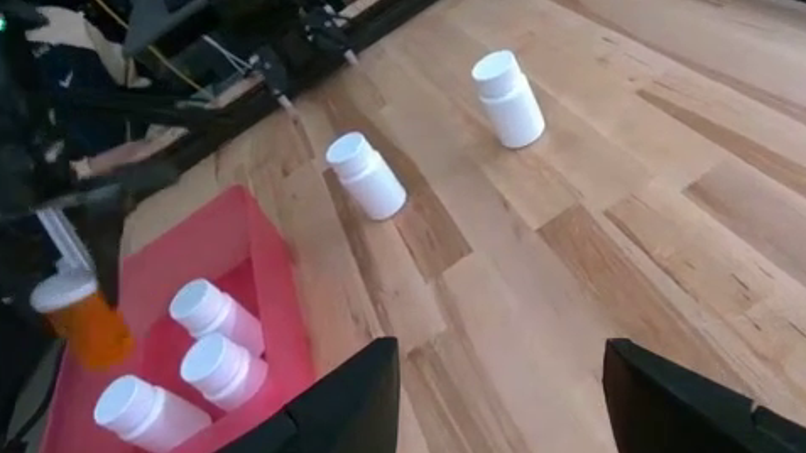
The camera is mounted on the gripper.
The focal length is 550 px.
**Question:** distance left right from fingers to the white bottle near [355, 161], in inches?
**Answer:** left 3.5

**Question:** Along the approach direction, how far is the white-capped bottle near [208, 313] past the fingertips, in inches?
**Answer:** 10.4

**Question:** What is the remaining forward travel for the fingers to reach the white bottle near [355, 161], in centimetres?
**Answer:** 34.4

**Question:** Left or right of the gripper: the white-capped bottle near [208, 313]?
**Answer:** left

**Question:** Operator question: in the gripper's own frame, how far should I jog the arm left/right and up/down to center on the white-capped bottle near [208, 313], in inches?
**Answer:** left 7.5, then down 4.6

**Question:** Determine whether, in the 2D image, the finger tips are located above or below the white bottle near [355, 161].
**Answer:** below

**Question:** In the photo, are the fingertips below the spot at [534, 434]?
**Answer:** no

